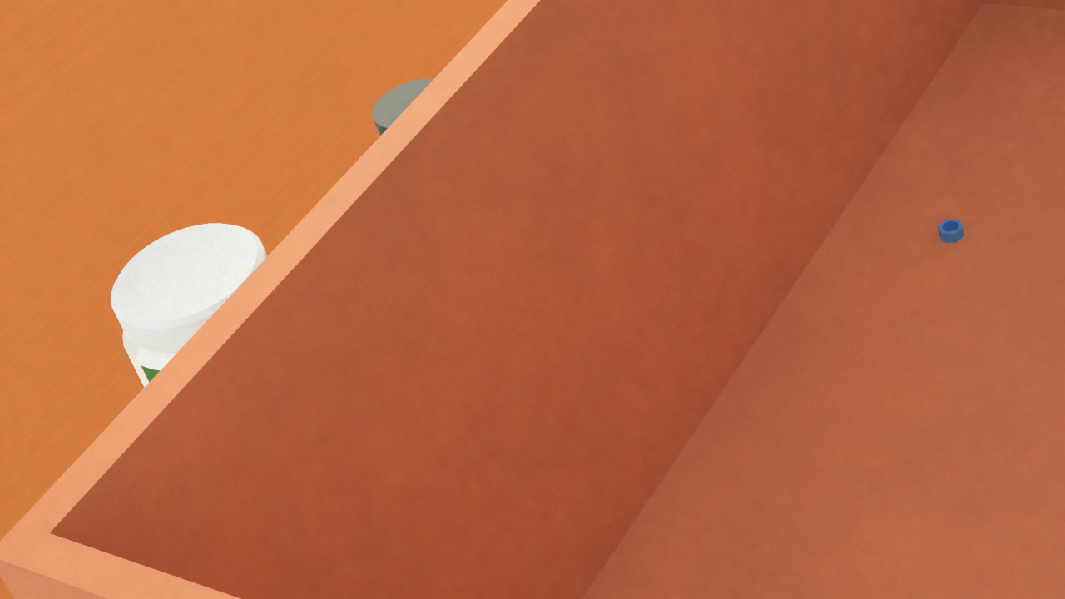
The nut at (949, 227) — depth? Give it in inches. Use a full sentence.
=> The nut at (949, 227) has a depth from the camera of 32.4 in.
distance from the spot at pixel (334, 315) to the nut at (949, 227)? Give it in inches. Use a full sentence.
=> The estimated distance from the nut at (949, 227) to the spot at pixel (334, 315) is 13.9 in.
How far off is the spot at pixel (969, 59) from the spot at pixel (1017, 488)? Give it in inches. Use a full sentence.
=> A straight line from the spot at pixel (1017, 488) to the spot at pixel (969, 59) would be 11.1 in long.
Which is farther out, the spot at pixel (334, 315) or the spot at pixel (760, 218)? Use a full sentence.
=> From the camera's viewpoint, the farther of the spot at pixel (334, 315) and the spot at pixel (760, 218) is the spot at pixel (760, 218).
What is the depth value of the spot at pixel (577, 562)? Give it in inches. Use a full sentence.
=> From the lens, the spot at pixel (577, 562) is about 27.9 in away.
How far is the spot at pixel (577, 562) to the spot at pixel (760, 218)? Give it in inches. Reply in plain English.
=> Straight-line distance, the spot at pixel (577, 562) to the spot at pixel (760, 218): 6.7 in.
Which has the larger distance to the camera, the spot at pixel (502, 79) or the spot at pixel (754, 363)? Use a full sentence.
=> Of the pair the spot at pixel (502, 79) and the spot at pixel (754, 363), the one farther out is the spot at pixel (754, 363).
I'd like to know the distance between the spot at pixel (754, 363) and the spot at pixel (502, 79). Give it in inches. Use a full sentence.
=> The 3D distance between the spot at pixel (754, 363) and the spot at pixel (502, 79) comes to 8.9 in.
